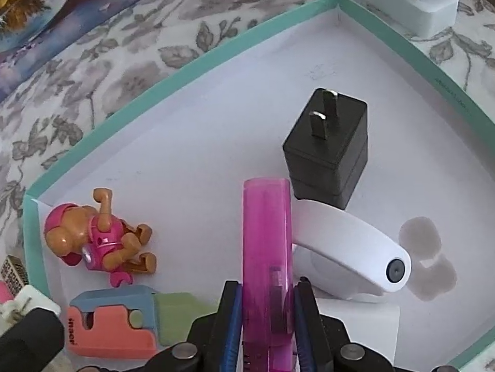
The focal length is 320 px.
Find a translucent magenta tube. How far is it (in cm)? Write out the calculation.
Pixel: (267, 221)
Endpoints: (242, 279), (291, 278)
Size in the image = sqrt((291 - 242)^2 + (279 - 278)^2) = 49 px
Actual size: about 1.9 cm
Depth = focal length * actual size / size in the image = 320 * 1.9 / 49 = 12.4 cm
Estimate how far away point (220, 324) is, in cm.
9.3
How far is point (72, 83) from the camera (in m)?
0.288
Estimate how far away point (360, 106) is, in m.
0.130
